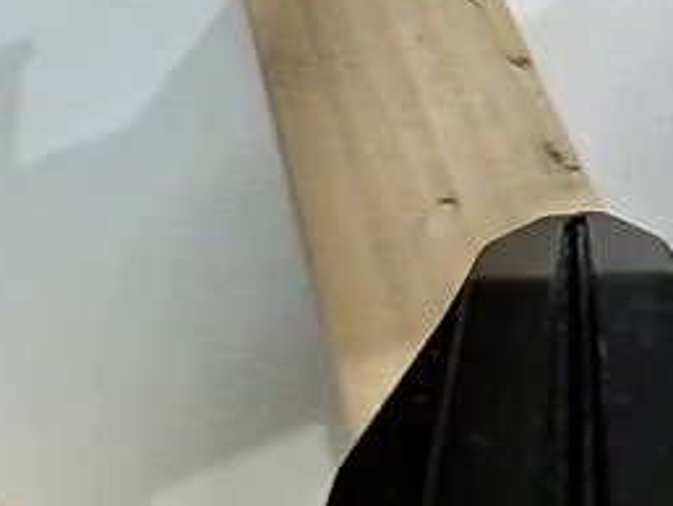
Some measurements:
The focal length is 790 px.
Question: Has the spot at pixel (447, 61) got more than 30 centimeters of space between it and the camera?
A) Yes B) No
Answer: B)

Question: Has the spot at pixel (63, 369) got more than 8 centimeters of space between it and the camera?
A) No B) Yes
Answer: B)

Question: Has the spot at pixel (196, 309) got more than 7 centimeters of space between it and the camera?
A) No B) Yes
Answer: B)

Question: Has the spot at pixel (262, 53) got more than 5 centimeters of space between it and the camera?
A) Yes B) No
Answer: A)

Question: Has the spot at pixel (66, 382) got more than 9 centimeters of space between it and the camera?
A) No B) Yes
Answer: B)

